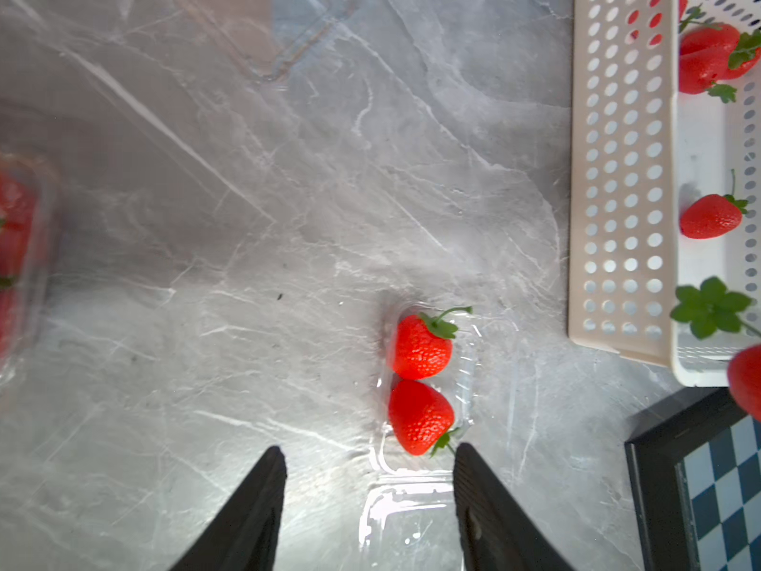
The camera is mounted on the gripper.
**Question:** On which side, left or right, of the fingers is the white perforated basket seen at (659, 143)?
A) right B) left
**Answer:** A

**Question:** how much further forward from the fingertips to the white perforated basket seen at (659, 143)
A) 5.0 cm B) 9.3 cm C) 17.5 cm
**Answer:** C

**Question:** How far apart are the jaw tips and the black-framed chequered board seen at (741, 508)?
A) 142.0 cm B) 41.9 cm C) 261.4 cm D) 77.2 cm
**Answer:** B

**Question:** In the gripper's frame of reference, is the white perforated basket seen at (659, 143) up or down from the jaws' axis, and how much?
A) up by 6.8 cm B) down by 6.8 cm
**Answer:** A

